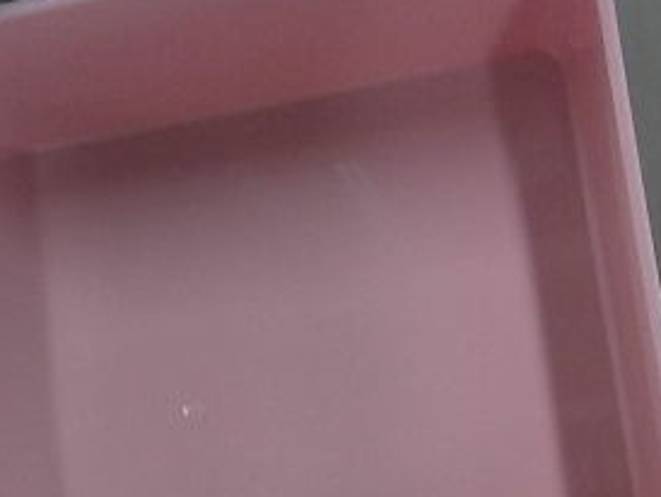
Checking: how far is the spot at (469, 22) from my camera right now?
=> 0.372 m
does the camera sit more than 0.2 m from the spot at (155, 435)
Return a boolean.
=> True
Relative to the camera, is the spot at (249, 276) nearer than the spot at (594, 92)? Return a boolean.
=> False
does the camera sit more than 0.2 m from the spot at (215, 300)
Return a boolean.
=> True
Can you measure the spot at (469, 22) to the spot at (529, 493)?
=> 0.159 m
Can you tell how far the spot at (529, 493) is from the camera?
=> 0.375 m
So how far away from us is the spot at (601, 307) in this picture?
=> 0.380 m
